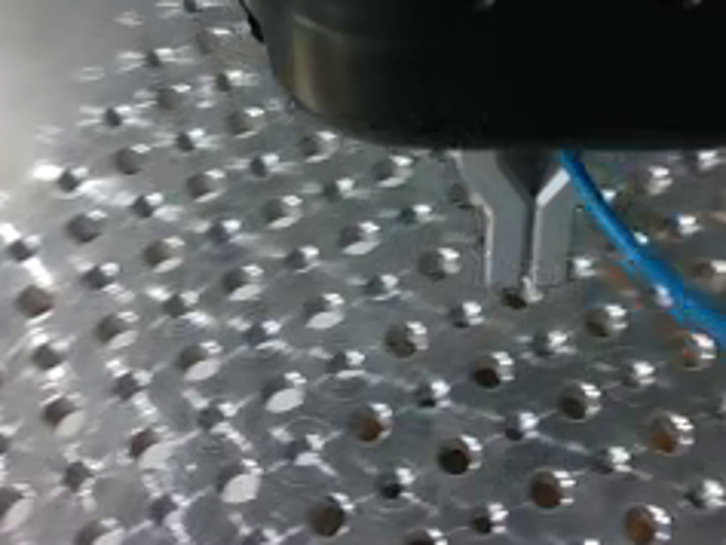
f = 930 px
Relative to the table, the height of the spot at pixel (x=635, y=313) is 0.0 centimetres.
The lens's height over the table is 19.4 centimetres.
